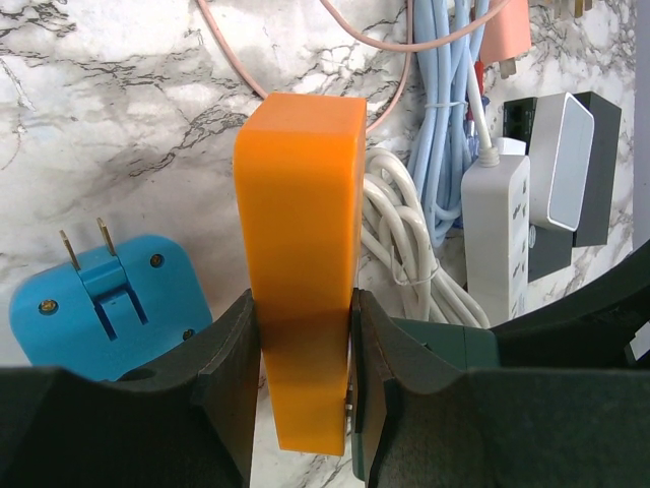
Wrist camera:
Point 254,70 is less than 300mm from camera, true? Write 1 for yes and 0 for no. 1
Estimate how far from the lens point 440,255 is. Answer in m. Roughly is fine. Estimated at 0.31m.
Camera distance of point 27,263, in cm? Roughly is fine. The camera is 15cm from point 27,263.
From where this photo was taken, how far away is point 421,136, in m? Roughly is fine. 0.25m from the camera.
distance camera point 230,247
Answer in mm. It's 197mm away.
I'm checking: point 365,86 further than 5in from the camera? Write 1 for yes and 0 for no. 1
